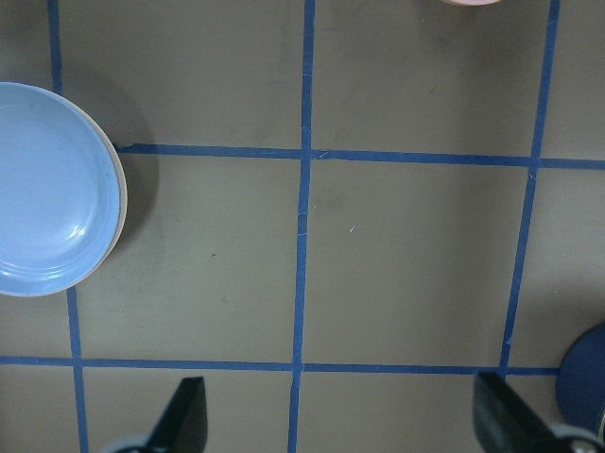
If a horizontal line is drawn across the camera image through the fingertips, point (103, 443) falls below it.
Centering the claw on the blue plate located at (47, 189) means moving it 27.3 centimeters left and 6.4 centimeters up.
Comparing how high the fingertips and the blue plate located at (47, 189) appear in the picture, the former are lower.
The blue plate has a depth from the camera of 44.5 centimeters.
